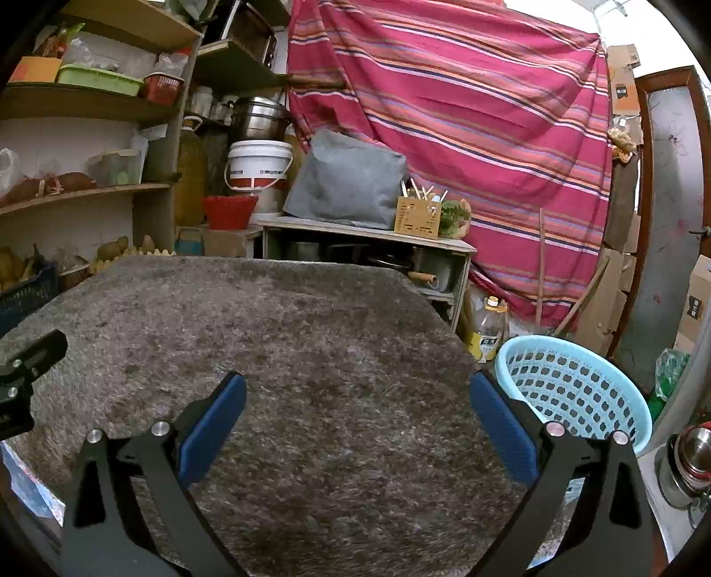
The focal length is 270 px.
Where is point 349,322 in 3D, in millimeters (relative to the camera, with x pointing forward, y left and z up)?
(365, 10, -41)

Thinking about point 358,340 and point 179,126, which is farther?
point 179,126

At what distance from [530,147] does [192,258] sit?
59.13 inches

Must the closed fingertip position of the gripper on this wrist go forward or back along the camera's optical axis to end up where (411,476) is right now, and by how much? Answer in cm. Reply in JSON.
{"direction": "forward", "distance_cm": 2.1}

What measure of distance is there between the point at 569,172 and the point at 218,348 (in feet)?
5.489

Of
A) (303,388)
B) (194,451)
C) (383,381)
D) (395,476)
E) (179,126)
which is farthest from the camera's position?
(179,126)

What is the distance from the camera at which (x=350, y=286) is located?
50.2cm

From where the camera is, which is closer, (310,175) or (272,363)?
(272,363)

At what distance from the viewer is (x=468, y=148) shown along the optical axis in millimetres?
1084

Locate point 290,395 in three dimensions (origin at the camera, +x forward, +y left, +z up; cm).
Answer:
(22.0, 5.7, -9.0)

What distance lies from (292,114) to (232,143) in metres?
0.352

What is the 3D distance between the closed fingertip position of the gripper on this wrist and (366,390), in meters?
0.121

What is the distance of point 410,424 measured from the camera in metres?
0.199

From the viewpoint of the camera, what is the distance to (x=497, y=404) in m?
0.083

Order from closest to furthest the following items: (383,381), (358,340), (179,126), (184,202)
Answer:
1. (383,381)
2. (358,340)
3. (179,126)
4. (184,202)

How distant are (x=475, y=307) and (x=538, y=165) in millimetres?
817

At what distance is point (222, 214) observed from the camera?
879 millimetres

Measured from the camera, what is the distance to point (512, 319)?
1324mm

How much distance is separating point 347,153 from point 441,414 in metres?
0.949

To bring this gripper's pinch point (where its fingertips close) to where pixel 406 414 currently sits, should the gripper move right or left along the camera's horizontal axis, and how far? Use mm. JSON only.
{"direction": "right", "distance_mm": 40}

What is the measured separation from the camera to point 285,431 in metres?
0.179

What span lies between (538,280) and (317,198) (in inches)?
46.39

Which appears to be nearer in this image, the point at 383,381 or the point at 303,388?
the point at 303,388

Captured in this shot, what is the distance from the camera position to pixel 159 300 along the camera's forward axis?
35.8cm

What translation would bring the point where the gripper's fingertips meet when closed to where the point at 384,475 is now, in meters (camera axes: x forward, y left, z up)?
(0.022, -0.017, -0.085)

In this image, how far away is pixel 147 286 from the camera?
1.308 feet

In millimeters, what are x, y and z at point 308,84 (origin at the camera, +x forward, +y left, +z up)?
(1086, 245, 1056)
